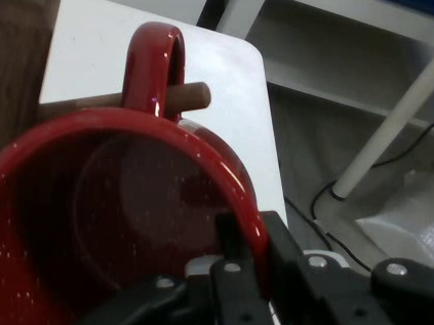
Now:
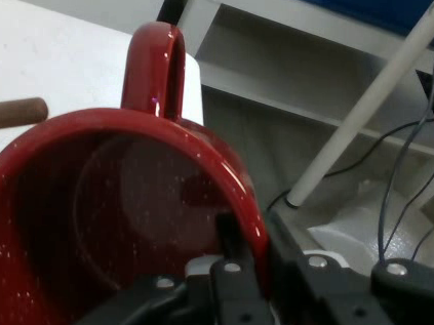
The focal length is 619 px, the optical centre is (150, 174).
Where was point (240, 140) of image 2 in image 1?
[283, 132]
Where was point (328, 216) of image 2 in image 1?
[376, 208]
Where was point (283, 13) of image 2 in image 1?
[332, 2]
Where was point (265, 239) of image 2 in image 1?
on the gripper
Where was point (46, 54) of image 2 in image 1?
[114, 46]
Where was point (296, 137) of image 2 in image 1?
[338, 129]
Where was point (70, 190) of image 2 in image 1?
moved
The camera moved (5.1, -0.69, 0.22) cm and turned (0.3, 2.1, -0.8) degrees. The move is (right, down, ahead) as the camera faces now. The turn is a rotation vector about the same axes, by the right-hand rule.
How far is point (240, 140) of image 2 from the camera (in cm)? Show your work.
Match in image 1: (283, 132)
Lens distortion: small
Without the rotation = (283, 132) rotated by (-0.3, -2.1, 0.8) degrees = (260, 137)
Parallax in x = 260 - 240 = 20 px
Pixels from centre = 260 - 150 = 110 px
Depth = (focal length · move right - pixels from centre · move ahead) / parallax = (619 · 5.1 - 110 · 0.22) / 20 = (3156.9 - 24.2) / 20 = 3132.7 / 20 = 156.6 cm
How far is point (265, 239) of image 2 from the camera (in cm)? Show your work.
Match in image 1: it moves with the camera, so can't triangulate
Depth ≈ 17.6 cm
